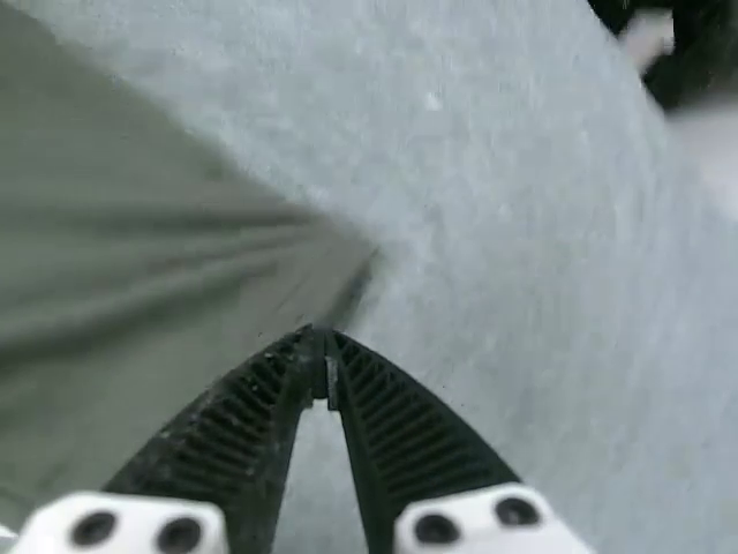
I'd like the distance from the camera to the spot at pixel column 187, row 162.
8.9 inches
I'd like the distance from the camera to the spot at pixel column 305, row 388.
4.7 inches
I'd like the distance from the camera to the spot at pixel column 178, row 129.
8.8 inches
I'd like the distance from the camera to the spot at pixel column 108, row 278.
8.5 inches
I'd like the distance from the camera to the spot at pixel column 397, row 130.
9.9 inches
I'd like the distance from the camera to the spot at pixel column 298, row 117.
9.3 inches
